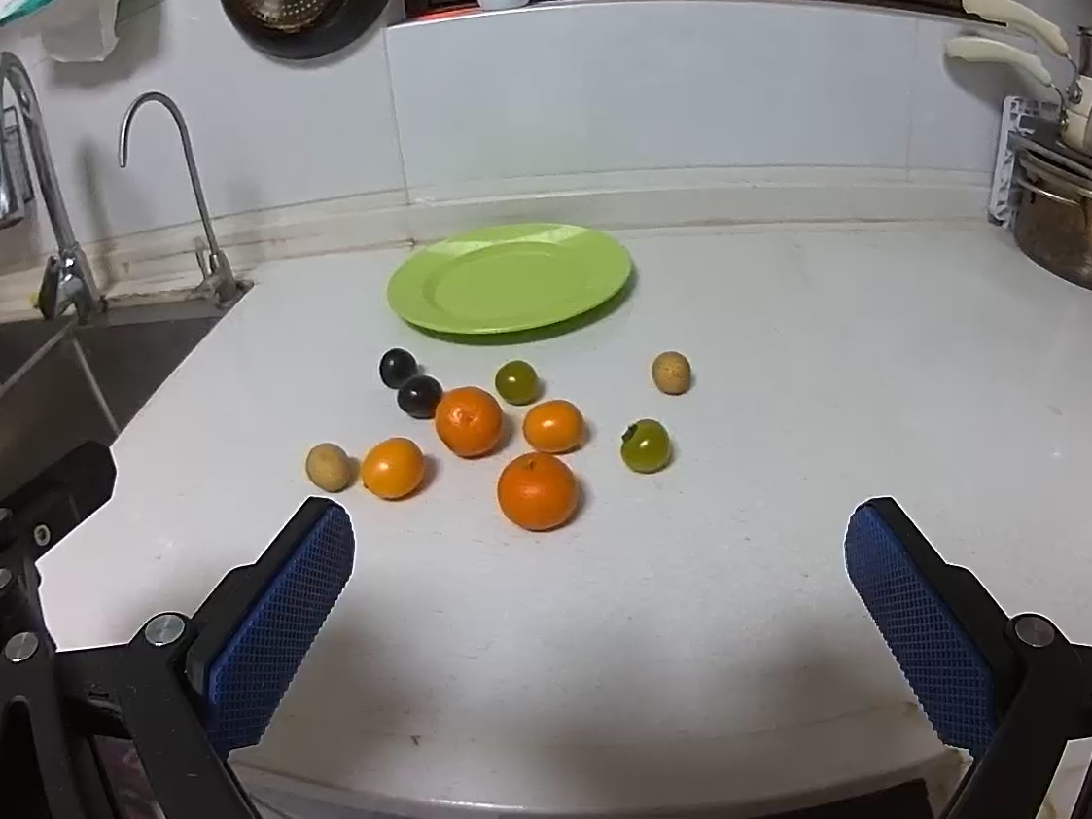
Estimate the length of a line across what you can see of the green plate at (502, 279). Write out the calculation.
Real span ≈ 21.6 cm
Edge pixels: (387, 291), (631, 266)
Apparent span = √((631 − 387)² + (291 − 266)²) = 245 px
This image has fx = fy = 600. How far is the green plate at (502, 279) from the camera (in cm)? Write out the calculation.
Distance = focal length × real span / apparent span = 600 × 21.6 / 245 = 52.9 cm
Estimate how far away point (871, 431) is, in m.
0.338
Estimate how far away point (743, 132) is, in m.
0.609
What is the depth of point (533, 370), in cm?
38.7
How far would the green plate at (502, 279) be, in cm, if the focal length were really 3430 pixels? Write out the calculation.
Distance = focal length × real span / apparent span = 3430 × 21.6 / 245 = 302.4 cm
